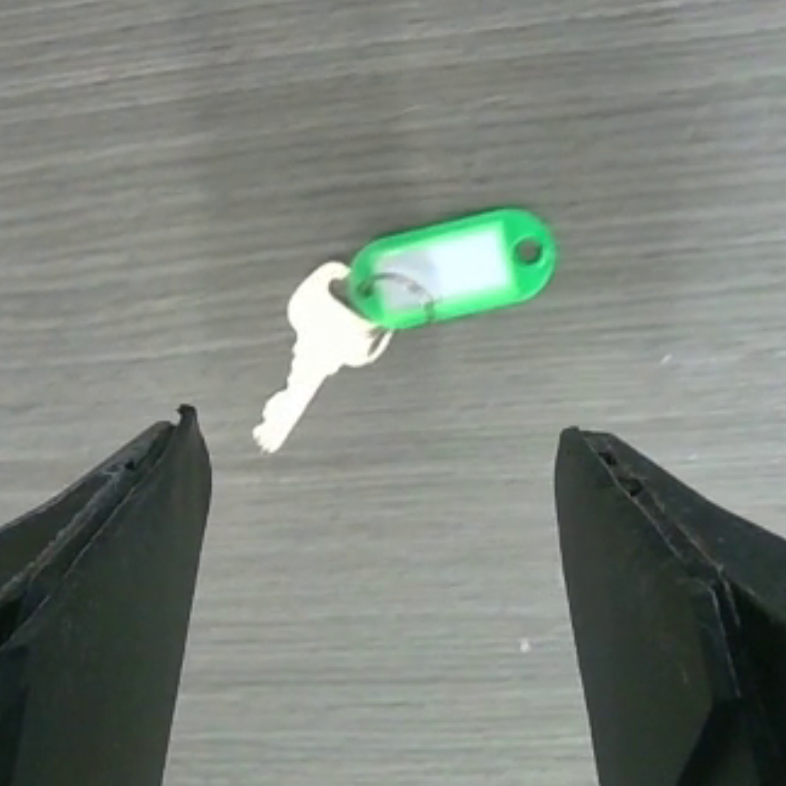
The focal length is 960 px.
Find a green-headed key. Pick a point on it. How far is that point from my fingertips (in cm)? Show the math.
Where the fingertips would meet: pixel (384, 451), depth ≈ 14.9 cm
Green-headed key: pixel (483, 261), depth ≈ 22.3 cm
Ahead = object depth - fingertip depth = 22.3 - 14.9 = 7.4 cm
Right of the fingertips ≈ 2.1 cm
Down from the fingertips ≈ -3.5 cm
Distance = √(ahead² + right² + down²) = √(7.4² + 2.1² + (-3.5)²) = 8.5 cm
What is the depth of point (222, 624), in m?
0.262
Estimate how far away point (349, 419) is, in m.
0.242
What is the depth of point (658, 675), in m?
0.097
